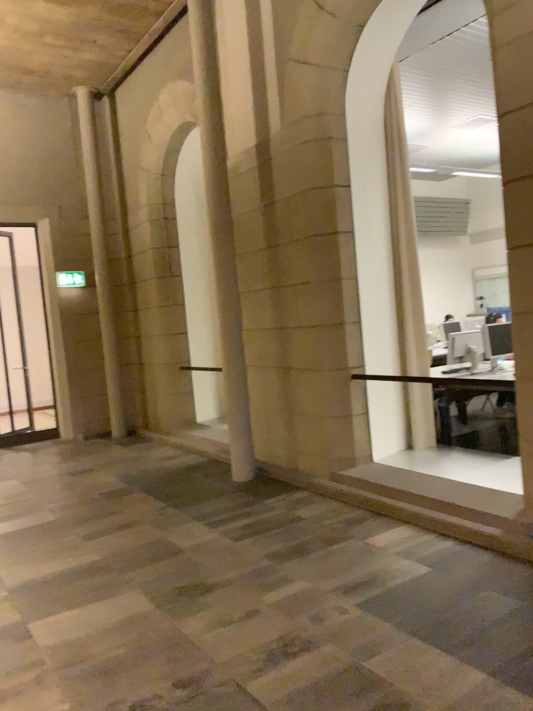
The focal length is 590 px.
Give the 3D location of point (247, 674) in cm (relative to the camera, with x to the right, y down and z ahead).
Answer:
(-7, 134, 243)

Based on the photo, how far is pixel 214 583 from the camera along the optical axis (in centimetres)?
331

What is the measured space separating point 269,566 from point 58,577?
1278 mm

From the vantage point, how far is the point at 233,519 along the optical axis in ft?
14.3

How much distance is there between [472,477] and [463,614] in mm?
1717

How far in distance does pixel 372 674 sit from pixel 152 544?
2007 millimetres

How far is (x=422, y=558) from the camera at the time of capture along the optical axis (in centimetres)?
342

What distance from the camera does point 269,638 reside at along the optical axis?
2.69m

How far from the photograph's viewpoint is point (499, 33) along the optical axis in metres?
3.41

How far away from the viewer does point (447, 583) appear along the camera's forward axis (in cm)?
308

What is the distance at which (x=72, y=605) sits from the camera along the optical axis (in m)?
3.19

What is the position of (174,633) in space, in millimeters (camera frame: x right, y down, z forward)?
(-429, 1356, 2811)

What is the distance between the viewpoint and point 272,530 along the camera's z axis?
4074 millimetres

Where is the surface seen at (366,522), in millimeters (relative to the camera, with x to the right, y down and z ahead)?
(703, 1212, 4113)

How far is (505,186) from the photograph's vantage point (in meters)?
3.51
